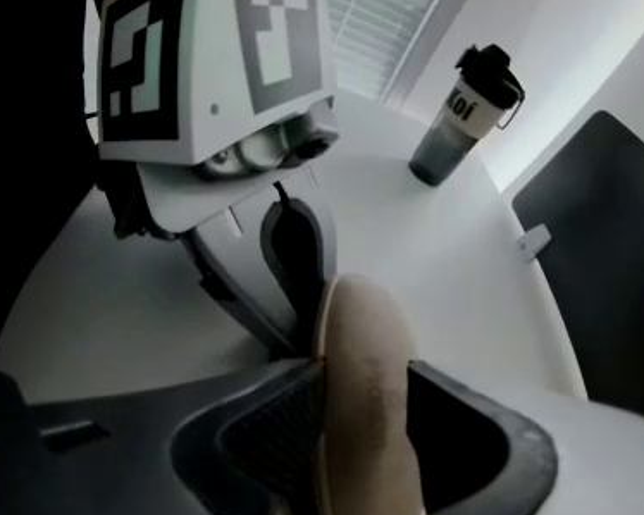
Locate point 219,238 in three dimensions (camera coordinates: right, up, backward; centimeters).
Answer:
(-4.7, 0.8, -11.9)

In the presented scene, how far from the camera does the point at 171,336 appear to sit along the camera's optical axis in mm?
180

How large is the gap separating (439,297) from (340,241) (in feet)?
0.417

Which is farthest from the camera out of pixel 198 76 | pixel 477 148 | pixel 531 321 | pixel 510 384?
pixel 477 148

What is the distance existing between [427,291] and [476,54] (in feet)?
0.996

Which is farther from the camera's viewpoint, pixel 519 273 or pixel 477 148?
pixel 477 148

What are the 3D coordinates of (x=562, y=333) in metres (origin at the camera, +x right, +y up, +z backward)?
(0.360, -0.129, -0.293)

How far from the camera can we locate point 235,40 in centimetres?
7.2

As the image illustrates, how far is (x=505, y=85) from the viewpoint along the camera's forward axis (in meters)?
0.228

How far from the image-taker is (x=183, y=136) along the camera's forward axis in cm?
7.4

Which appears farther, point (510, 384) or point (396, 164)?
point (396, 164)

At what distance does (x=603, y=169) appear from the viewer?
8.91 inches

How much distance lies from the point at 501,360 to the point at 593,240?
0.726 feet

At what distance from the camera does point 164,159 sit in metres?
0.081

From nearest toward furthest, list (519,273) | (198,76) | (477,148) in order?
(198,76) → (519,273) → (477,148)

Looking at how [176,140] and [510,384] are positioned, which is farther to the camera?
[510,384]

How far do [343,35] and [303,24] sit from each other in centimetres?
50.3

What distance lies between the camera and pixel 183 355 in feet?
0.579

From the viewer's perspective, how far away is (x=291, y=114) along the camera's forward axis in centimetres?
10.8

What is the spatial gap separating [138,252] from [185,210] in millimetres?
136

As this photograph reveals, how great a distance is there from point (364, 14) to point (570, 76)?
0.509 metres

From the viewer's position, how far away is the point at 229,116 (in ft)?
0.269

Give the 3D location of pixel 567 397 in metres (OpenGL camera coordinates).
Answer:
(0.313, -0.199, -0.234)
